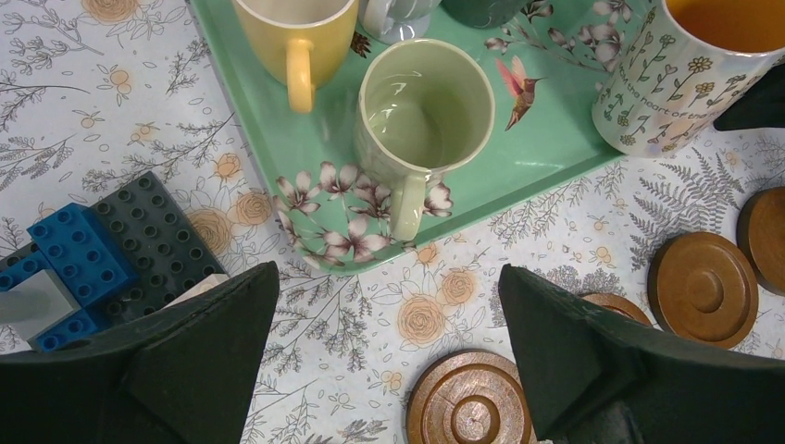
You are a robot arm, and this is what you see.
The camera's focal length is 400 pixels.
| the orange coaster @ (761, 217) separation from fingertips (centimetres) | 43 |
| Euclidean distance to the round reddish-brown wooden coaster @ (702, 284) from fingertips (centimetres) | 36 |
| sideways offset of the green tray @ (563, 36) from fingertips (centimetres) | right: 16 |
| range to the green tray (centimetres) | 38 |
| sideways move to the floral mug @ (696, 60) (centimetres) | right: 20 |
| forward distance from the fingertips along the gripper's pointing direction to the floral mug @ (696, 60) (centimetres) | 17 |
